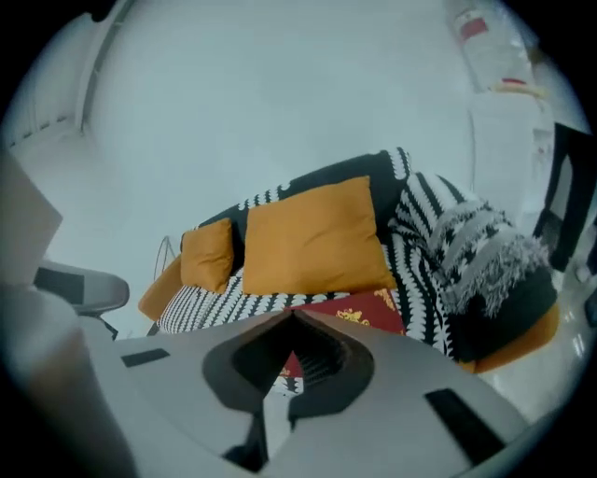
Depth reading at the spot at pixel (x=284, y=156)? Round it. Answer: 0.53 meters.
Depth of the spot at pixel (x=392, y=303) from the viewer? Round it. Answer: 0.24 meters.
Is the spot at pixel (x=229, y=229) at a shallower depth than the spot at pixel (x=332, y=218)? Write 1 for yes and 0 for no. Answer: 0
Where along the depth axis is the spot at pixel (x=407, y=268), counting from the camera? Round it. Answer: 0.32 meters.
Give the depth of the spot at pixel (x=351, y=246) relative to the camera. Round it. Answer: 0.35 meters.
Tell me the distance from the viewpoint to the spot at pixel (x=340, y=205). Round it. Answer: 0.40 meters.
